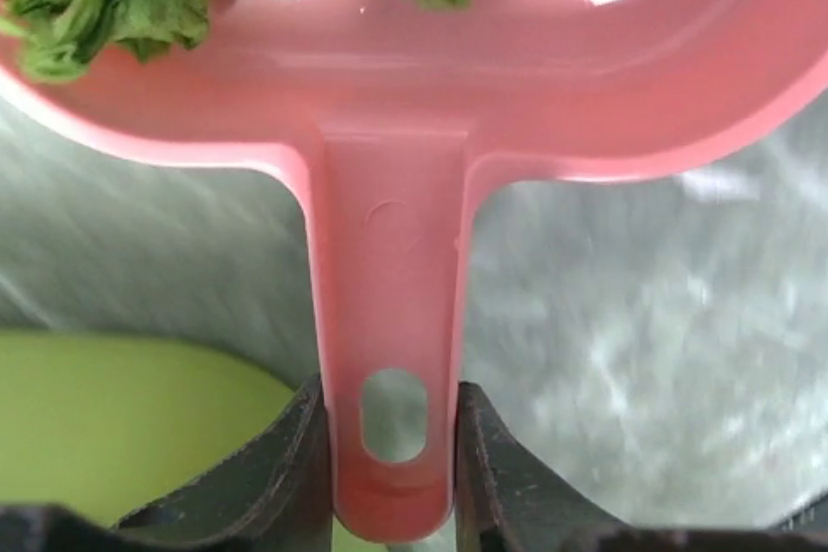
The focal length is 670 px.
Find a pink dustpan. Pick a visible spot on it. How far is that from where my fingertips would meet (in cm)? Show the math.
Where the fingertips would meet: pixel (404, 394), depth: about 14.9 cm
Pink dustpan: pixel (636, 36), depth: about 12.1 cm
Ahead = object depth - fingertip depth = 12.1 - 14.9 = -2.8 cm
Right of the fingertips: about 4.3 cm
Down from the fingertips: about -6.8 cm
Distance = sqrt(ahead^2 + right^2 + down^2) = sqrt((-2.8)^2 + 4.3^2 + (-6.8)^2) = 8.5 cm
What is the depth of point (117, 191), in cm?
16.4
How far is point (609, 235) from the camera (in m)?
0.164
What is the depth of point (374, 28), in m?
0.123
